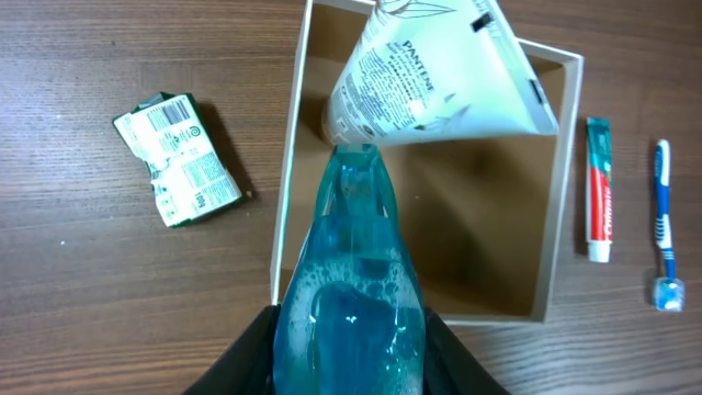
Prompt: Does this frame include the crumpled green-and-white packet? Return a boolean.
Response: true

Prompt: Estimate the distance from the camera to pixel (x=670, y=222).
Response: 0.391 meters

